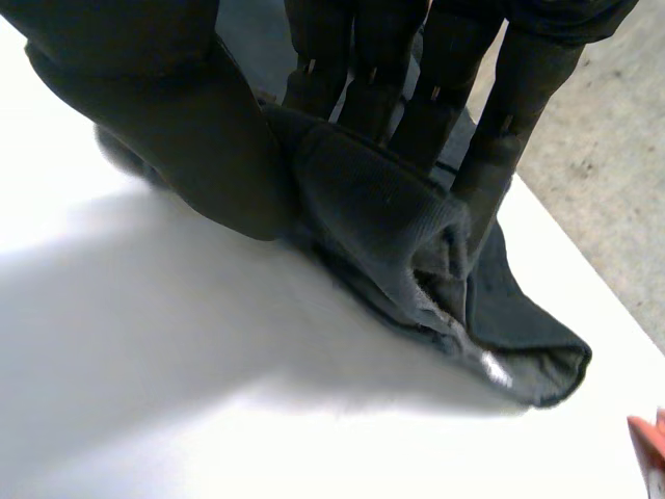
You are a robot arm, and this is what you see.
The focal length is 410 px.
> Camera-wise, point [656, 138] or point [541, 153], which is closer? Tell me briefly.
Point [656, 138], it seems.
> i need the depth for point [586, 239]
Report lengths in cm. No need to be exact. Tell me briefly.
57 centimeters, roughly.
> How far into the scene is point [600, 218], counting from the camera? Report lengths in cm. No need to be exact. Tell me briefly.
Its depth is about 55 centimeters.
> Looking at this photo, what's the depth of point [554, 213]? Report lengths in cm. No need to be exact. Tell me briefly.
59 centimeters.
> Given 110 centimeters, is point [634, 156] nearer the camera than that?
Yes
> What is the depth value of point [623, 278]? Report lengths in cm. No need to be exact. Tell me briefly.
Its depth is about 55 centimeters.
